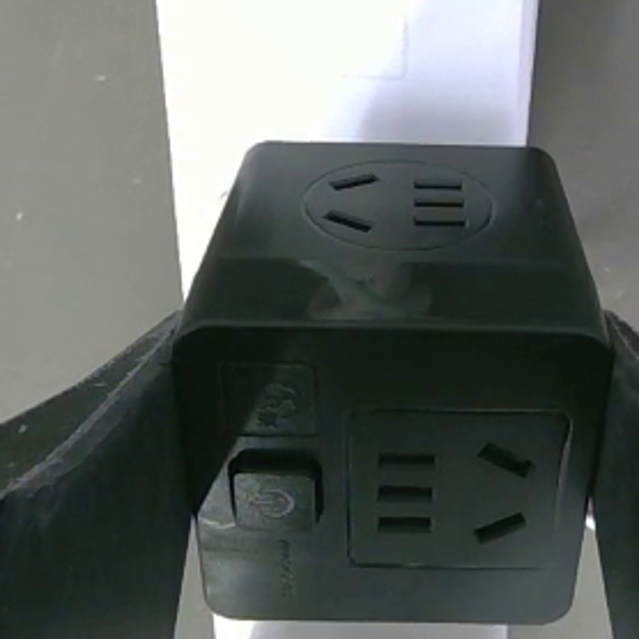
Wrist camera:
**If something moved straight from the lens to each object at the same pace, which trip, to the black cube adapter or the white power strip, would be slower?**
the white power strip

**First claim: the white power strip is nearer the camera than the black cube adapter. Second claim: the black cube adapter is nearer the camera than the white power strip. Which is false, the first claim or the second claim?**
the first claim

